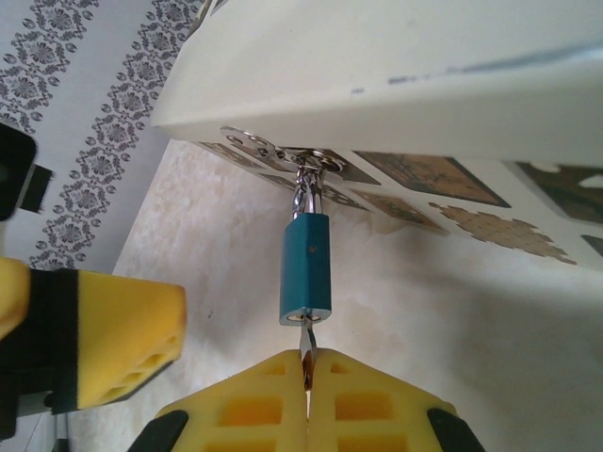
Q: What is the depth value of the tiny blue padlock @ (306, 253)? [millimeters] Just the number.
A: 89
